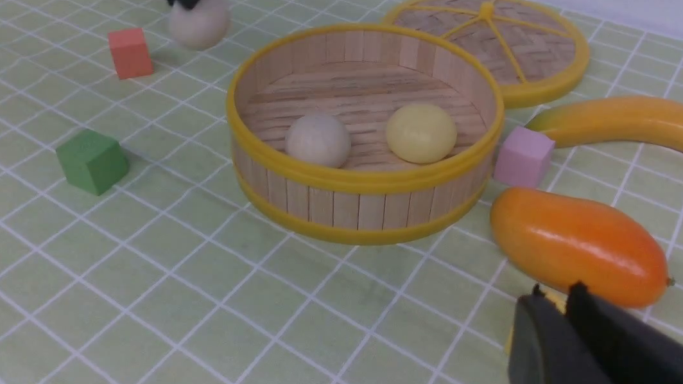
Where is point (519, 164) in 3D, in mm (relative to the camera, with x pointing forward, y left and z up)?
(468, -142, 22)

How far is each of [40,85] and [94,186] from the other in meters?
0.192

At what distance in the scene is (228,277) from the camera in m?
0.411

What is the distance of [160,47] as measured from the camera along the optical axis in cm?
63.9

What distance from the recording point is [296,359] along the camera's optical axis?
36.4 cm

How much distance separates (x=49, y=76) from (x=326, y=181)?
36.7 centimetres

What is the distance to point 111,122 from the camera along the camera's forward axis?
0.539 meters

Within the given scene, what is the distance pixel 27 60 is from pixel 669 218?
24.80 inches

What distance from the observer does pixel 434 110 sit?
18.22 inches

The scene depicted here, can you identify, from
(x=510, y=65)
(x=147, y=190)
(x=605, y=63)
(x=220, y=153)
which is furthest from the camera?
(x=605, y=63)

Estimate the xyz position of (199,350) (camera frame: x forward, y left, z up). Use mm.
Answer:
(367, 90, -101)

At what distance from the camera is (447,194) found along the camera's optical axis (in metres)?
0.425

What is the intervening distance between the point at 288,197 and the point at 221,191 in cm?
7.7

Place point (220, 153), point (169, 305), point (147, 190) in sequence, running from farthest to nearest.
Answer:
point (220, 153)
point (147, 190)
point (169, 305)

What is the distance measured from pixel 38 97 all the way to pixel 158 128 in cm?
13.6

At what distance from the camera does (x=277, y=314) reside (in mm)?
389

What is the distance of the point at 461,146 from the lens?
0.482 m

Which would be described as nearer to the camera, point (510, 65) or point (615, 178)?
point (615, 178)

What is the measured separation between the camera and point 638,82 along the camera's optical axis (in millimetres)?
604

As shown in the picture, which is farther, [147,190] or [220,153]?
[220,153]

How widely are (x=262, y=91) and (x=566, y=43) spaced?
1.073 ft

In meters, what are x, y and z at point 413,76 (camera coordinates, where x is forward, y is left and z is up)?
(0.557, -0.068, 0.110)

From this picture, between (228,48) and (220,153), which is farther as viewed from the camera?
(228,48)
